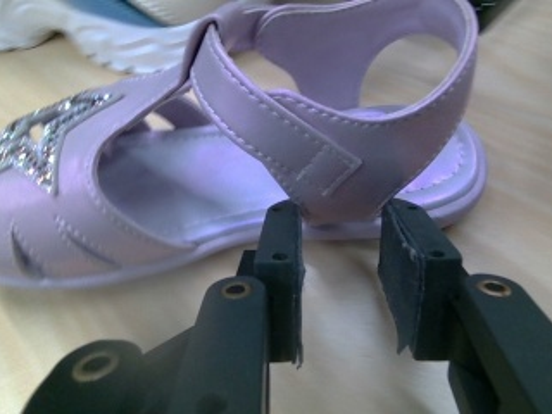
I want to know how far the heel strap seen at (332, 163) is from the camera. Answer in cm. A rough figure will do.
~8 cm
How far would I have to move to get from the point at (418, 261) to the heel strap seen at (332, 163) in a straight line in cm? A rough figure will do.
~3 cm
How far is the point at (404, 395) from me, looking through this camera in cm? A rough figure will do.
~10 cm
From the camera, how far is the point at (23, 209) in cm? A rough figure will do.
~10 cm
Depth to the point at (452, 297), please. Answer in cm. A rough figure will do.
~7 cm
